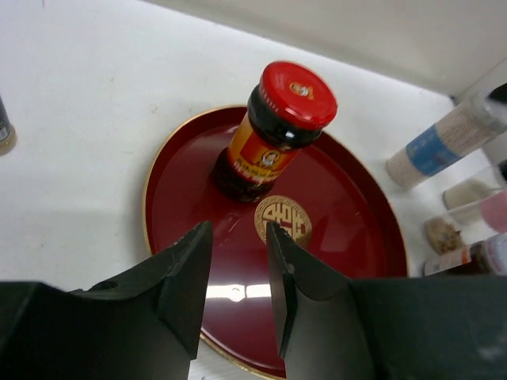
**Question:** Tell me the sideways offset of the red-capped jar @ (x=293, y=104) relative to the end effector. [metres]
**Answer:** right 0.038 m

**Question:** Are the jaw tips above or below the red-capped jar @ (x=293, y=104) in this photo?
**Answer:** below

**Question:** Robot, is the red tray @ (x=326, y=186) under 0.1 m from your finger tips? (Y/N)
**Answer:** N

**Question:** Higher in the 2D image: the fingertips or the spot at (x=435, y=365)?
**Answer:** the fingertips

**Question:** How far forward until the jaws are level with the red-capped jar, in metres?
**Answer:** about 0.108 m

